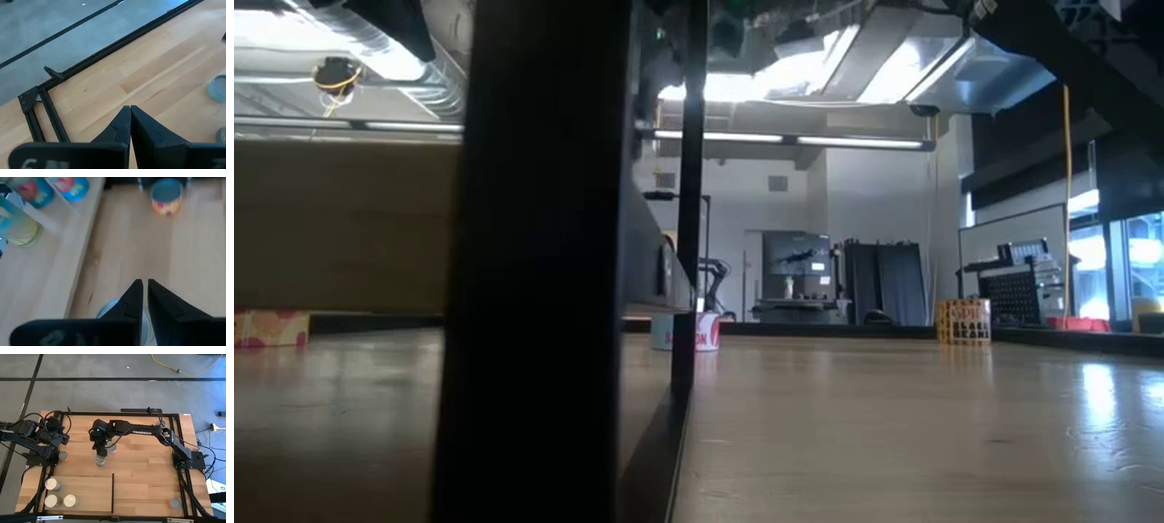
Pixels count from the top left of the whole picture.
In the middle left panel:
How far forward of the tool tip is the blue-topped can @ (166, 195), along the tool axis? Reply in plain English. 24.2 centimeters along the approach axis.
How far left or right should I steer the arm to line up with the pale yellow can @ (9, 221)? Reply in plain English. My estimate is 22.6 centimeters left.
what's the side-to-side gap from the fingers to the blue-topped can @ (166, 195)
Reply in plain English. My estimate is 6.1 centimeters right.
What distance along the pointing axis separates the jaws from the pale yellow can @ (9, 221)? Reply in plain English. About 17.8 centimeters along the axis.
